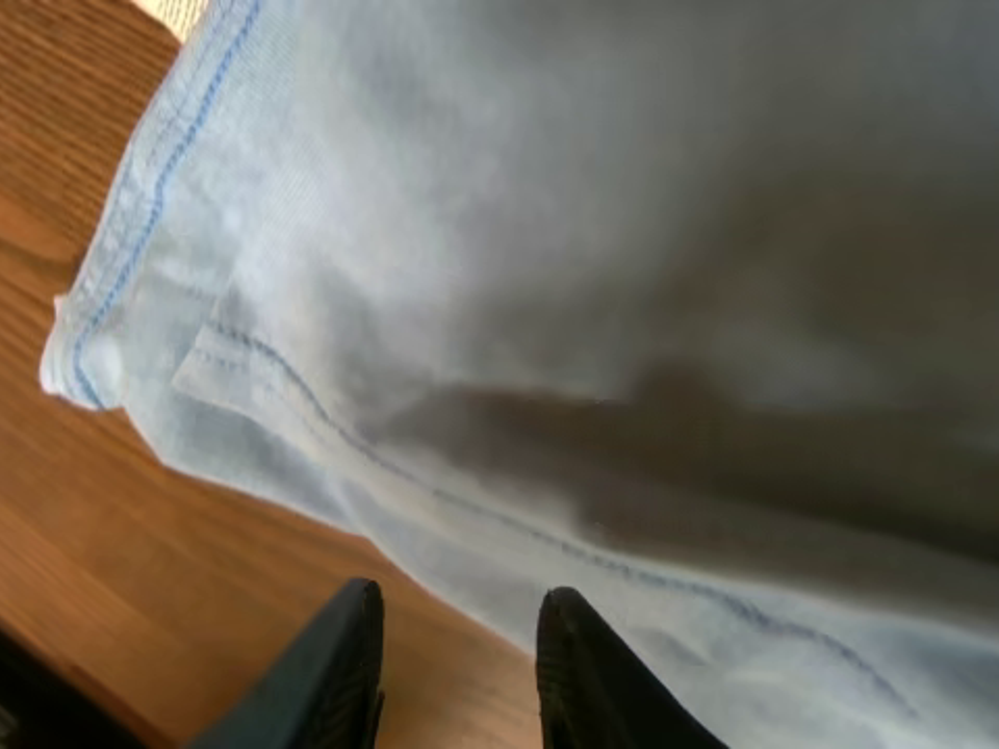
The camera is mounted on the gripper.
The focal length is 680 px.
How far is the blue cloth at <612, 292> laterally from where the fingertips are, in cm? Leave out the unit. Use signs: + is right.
+2.4

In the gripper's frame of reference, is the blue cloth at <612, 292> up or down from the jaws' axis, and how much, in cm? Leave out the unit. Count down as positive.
-3.8

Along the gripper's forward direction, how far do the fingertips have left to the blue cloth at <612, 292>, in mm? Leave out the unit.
30

